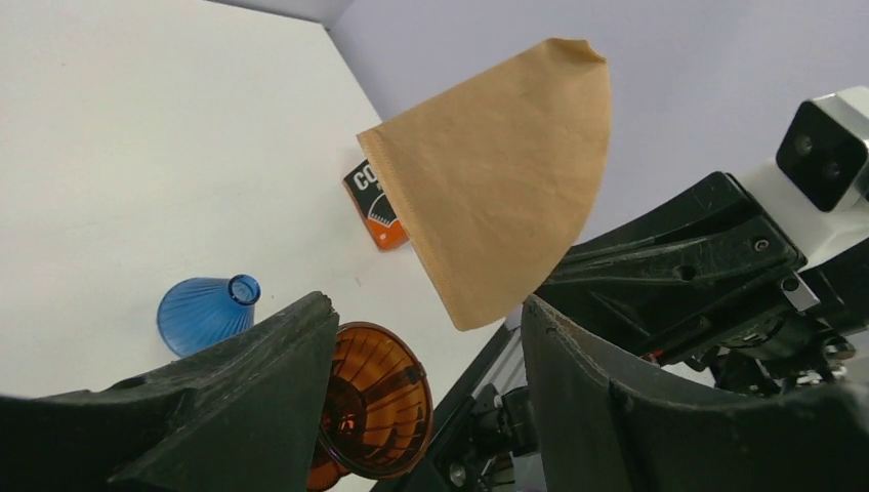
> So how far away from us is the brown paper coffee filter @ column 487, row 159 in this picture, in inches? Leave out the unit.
7.3
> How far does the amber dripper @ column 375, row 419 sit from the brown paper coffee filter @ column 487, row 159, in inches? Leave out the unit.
9.3
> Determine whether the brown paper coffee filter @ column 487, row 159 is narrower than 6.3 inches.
Yep
